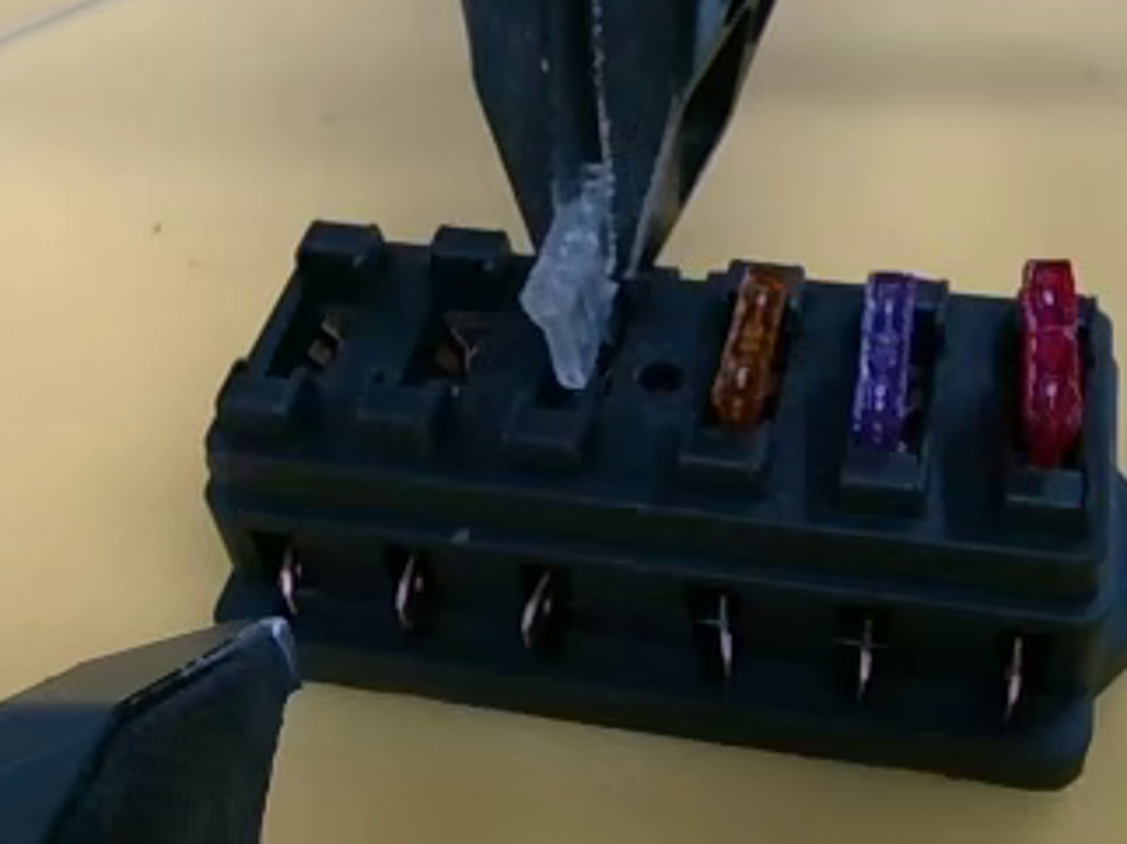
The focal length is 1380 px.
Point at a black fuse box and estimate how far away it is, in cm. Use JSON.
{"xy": [477, 530], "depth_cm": 13.8}
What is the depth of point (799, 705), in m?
0.14
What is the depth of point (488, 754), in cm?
14.9
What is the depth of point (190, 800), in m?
0.08
